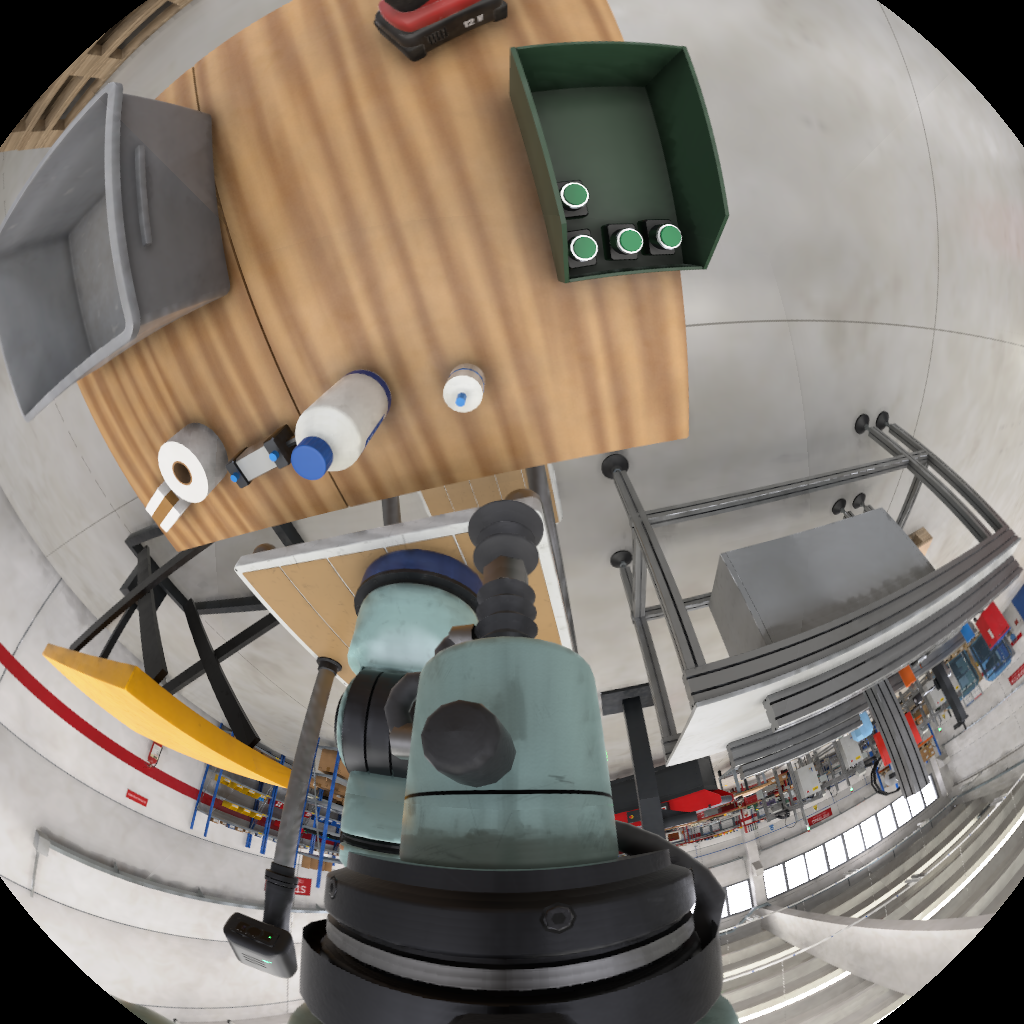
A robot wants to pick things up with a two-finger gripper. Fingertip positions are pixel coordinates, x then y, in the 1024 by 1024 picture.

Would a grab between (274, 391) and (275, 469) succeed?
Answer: No

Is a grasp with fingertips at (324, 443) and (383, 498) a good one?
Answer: No

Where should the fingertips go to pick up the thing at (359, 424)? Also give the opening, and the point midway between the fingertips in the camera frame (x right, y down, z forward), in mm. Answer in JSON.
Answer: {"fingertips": [[289, 422], [347, 477]], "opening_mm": 80, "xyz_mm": [-185, -59, 327]}

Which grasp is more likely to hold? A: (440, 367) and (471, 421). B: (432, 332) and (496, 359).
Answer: A

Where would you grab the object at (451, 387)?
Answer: [[436, 383], [491, 399]]

